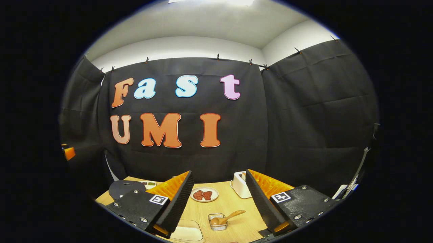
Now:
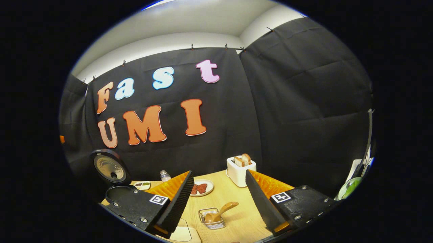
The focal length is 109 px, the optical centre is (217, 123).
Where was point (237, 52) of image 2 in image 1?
[260, 69]
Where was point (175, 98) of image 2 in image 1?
[195, 109]
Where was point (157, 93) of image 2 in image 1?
[178, 101]
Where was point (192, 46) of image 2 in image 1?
[218, 56]
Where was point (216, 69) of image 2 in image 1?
[238, 85]
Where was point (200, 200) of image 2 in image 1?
[205, 205]
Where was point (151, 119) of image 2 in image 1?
[169, 125]
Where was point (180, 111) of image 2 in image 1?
[199, 123]
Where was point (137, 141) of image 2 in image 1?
[151, 143]
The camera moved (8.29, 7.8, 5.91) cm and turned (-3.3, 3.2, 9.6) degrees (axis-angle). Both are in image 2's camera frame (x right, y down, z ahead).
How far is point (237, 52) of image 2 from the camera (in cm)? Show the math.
In image 1: (260, 69)
Lens distortion: too large to triangulate
Estimated depth ≈ 95.8 cm
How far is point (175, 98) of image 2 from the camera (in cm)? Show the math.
In image 1: (195, 109)
Lens distortion: too large to triangulate
Estimated depth ≈ 76.6 cm
